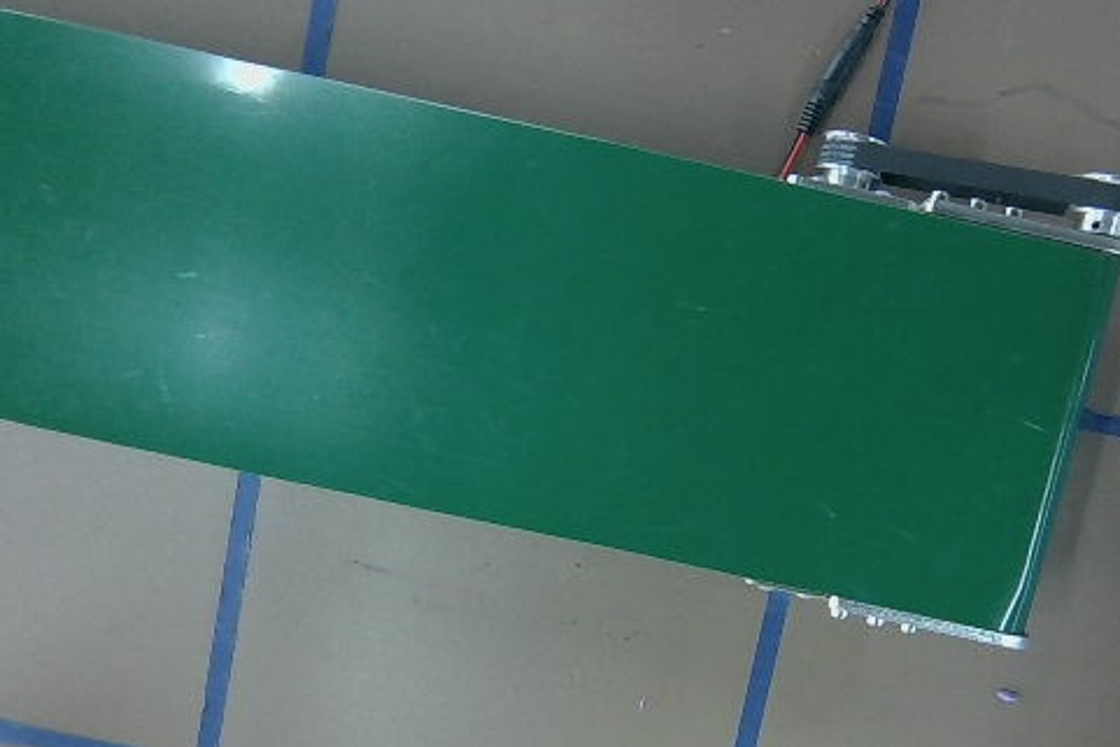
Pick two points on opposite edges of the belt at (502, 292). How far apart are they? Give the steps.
Actual span ≈ 14.6 cm
Edges: (467, 516), (529, 126)
Span in pixels = √((529 − 467)² + (516 − 126)²) = 395 px
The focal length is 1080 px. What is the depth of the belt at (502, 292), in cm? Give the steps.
Distance from the camera = focal length × actual span / span in pixels = 1080 × 14.6 / 395 = 39.9 cm
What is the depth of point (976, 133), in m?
0.462
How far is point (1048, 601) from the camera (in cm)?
49.1
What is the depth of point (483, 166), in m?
0.396
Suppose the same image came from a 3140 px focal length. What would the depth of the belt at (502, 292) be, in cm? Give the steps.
Distance from the camera = focal length × actual span / span in pixels = 3140 × 14.6 / 395 = 116.1 cm
